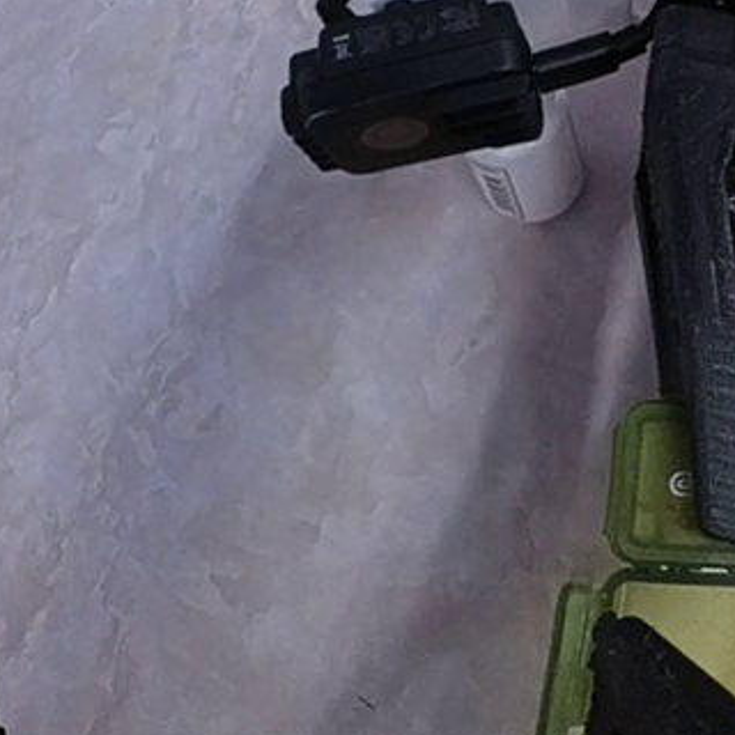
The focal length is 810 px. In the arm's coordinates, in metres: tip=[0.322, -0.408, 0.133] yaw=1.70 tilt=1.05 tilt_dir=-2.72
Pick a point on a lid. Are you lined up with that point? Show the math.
Lid: pixel (653, 529)
Spot straight below the gripper: (499, 674)
Offset right in the image ≈ 0.046 m
Offset up in the image ≈ 0.019 m
Image right, in the arm's axes = (cos(yaw), sin(yaw)) = (cos(1.70), sin(1.70)) = (-0.129, 0.992)
Image up, in the arm's axes = (-sin(yaw), cos(yaw)) = (-0.992, -0.129)
Move = offset right × image right + offset up × image up = 0.046 × (-0.129, 0.992) + 0.019 × (-0.992, -0.129) = (-0.025, 0.043) m
New position = tip + move = (0.322, -0.408) + (-0.025, 0.043) = (0.297, -0.365) m
Distance to move = √((-0.025)² + 0.043²) = 0.050 m
Lined up (within 0.02 m)? 0.050 ≥ 0.02, so no
